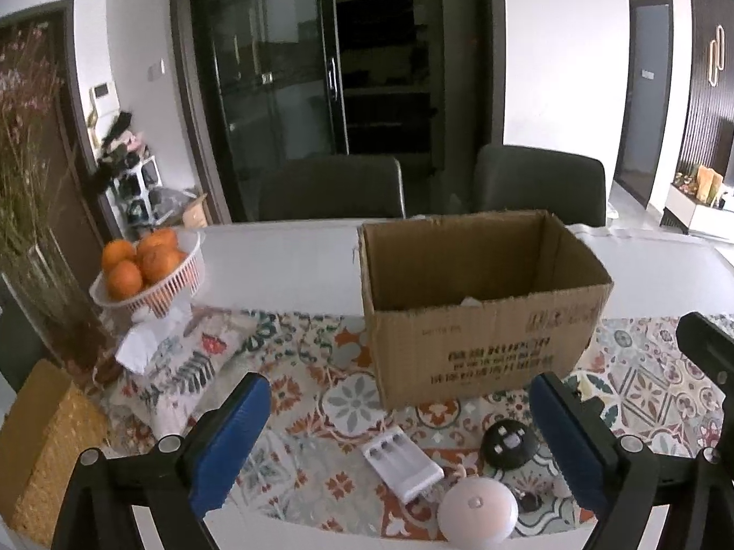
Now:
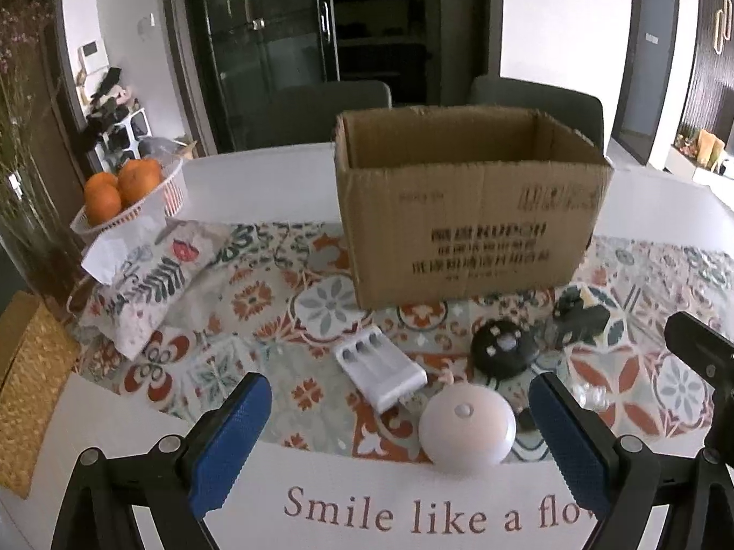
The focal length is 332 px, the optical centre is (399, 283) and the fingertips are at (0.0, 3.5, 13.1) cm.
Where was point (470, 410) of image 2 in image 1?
[480, 502]
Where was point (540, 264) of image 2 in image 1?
[543, 366]
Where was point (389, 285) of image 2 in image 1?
[409, 390]
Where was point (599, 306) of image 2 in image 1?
[595, 397]
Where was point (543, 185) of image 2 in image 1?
[548, 310]
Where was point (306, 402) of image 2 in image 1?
[339, 493]
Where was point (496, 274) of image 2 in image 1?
[504, 377]
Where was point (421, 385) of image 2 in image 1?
[439, 479]
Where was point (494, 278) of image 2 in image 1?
[502, 380]
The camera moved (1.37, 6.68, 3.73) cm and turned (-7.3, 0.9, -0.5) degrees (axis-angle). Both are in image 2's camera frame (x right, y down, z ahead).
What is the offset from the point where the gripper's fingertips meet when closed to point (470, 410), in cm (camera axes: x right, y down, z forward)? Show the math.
Same point in image 1: (480, 502)
Lens distortion: too large to triangulate
Estimated depth: about 21.7 cm
Right of the camera: about 4.9 cm
Down from the camera: about 8.9 cm
Offset = (right, down, depth) - fingertips = (4.9, 8.9, 21.7) - (0.0, 3.5, 13.1) = (4.9, 5.4, 8.6) cm
Between the fingers? no
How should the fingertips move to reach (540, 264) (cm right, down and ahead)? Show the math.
Same point in image 1: (543, 366)
Lens distortion: too large to triangulate
Estimated depth: about 30.1 cm
Right of the camera: about 13.6 cm
Down from the camera: about -1.9 cm
Offset = (right, down, depth) - fingertips = (13.6, -1.9, 30.1) - (0.0, 3.5, 13.1) = (13.6, -5.4, 17.0) cm
Between the fingers? no
